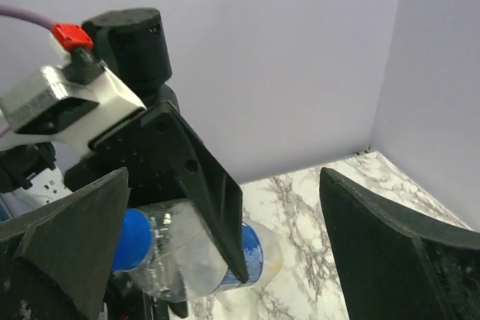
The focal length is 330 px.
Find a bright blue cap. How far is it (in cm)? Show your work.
Location: (135, 244)
Edges: (128, 269), (142, 212)
Span in pixels = sqrt((142 - 128)^2 + (269 - 212)^2) = 59 px
Actual span ≈ 2.8 cm
Distance = focal length * actual span / span in pixels = 330 * 2.8 / 59 = 15.7 cm
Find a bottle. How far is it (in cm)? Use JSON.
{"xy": [165, 251], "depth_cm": 19.5}
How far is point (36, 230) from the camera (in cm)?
8.2
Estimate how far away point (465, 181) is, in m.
0.76
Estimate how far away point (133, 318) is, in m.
0.61
